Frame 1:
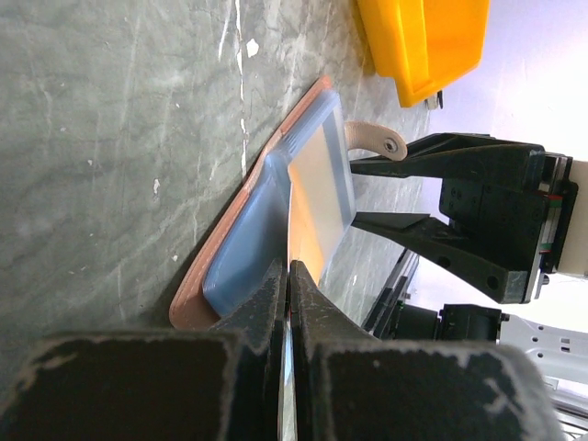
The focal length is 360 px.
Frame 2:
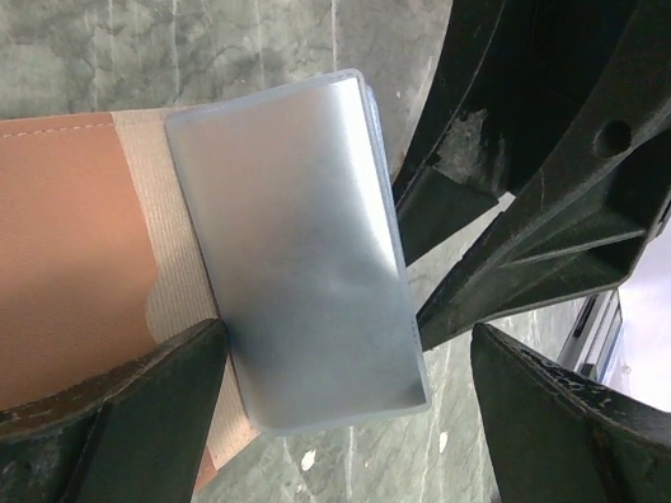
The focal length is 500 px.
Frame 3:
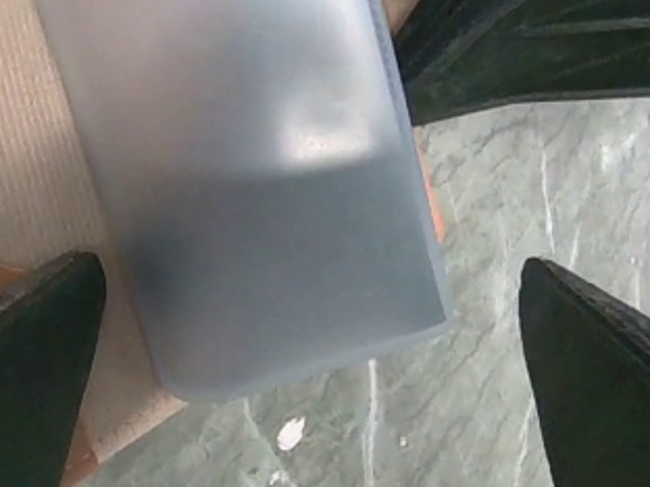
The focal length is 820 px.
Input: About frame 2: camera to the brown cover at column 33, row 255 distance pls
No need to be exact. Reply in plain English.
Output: Estimated at 112 mm.
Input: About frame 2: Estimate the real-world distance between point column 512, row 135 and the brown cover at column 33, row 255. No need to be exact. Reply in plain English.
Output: I'd say 157 mm.
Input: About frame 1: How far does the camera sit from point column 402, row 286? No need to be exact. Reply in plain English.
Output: It's roughly 582 mm from the lens.
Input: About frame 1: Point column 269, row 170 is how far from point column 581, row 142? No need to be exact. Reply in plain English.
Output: They're about 670 mm apart.
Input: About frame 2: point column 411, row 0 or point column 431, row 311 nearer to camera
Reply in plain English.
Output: It looks like point column 431, row 311 is nearer.
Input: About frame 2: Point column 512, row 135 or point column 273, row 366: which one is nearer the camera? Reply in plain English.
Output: point column 273, row 366
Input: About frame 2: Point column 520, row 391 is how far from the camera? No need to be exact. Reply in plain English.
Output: Point column 520, row 391 sits about 105 mm away.
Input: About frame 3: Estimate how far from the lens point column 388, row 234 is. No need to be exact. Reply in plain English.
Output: Maybe 146 mm.
